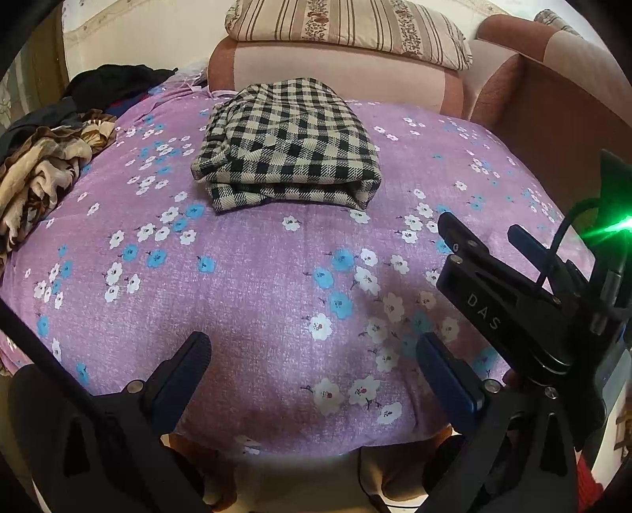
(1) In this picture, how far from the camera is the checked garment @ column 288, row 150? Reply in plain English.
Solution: 239 millimetres from the camera.
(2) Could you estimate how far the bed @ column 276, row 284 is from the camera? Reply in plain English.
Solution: Its depth is about 203 millimetres.
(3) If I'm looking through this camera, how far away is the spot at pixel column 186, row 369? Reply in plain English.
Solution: It's roughly 82 millimetres from the lens.
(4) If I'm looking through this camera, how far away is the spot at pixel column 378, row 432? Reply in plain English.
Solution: About 152 millimetres from the camera.
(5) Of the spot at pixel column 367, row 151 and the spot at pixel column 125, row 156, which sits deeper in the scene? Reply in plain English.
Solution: I'd go with the spot at pixel column 125, row 156.
